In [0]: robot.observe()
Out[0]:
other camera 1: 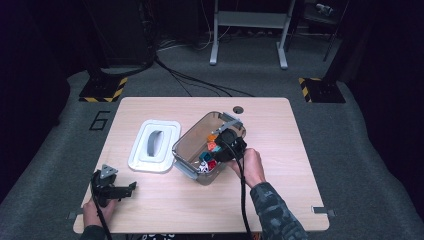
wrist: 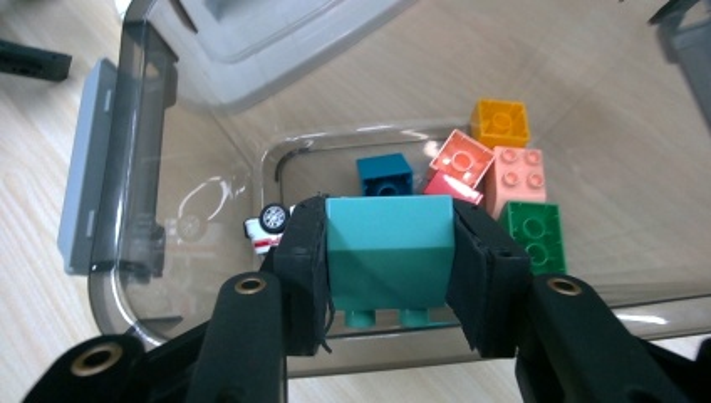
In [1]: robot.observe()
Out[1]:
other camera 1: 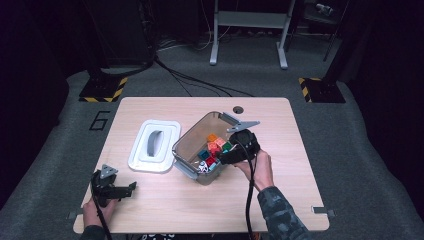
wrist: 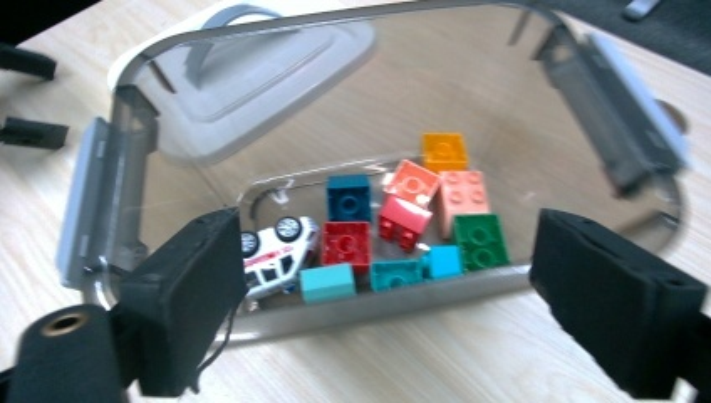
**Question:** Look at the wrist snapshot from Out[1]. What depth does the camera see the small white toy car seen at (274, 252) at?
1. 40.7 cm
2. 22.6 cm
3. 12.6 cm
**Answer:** 2

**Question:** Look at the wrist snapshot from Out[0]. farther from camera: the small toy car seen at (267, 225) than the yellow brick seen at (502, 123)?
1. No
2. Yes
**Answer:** 1

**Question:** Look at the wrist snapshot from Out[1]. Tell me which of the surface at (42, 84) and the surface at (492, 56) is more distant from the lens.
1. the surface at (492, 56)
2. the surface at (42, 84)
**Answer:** 2

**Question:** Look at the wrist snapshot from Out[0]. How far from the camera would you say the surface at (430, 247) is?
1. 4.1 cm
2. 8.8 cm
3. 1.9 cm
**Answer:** 2

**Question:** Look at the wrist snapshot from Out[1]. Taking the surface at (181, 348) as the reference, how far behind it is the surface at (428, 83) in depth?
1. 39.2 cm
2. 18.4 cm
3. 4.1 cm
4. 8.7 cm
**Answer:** 2

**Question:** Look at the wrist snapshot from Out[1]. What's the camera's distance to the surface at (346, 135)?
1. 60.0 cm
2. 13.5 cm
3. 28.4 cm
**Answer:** 3

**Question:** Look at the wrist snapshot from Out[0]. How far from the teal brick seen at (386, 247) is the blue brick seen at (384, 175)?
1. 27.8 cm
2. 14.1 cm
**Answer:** 2

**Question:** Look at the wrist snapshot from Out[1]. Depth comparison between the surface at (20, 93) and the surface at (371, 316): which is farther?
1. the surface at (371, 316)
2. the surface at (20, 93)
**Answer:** 2

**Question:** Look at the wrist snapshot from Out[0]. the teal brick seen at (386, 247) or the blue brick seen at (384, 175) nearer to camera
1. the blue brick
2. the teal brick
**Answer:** 2

